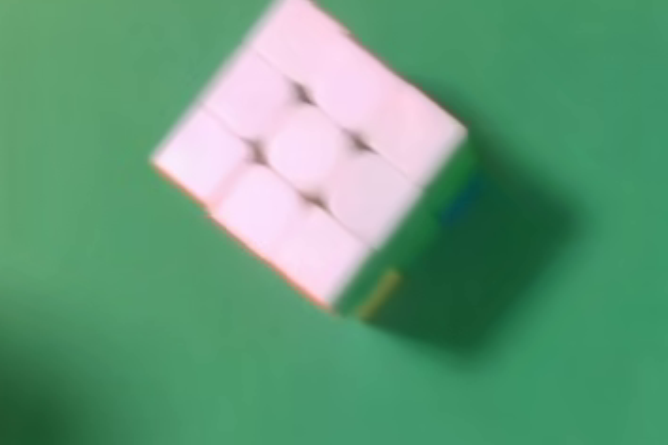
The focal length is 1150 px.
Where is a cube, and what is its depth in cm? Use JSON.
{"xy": [312, 153], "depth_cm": 28.8}
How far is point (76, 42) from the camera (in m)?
0.353
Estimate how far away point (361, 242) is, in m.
0.285
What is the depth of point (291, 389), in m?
0.341
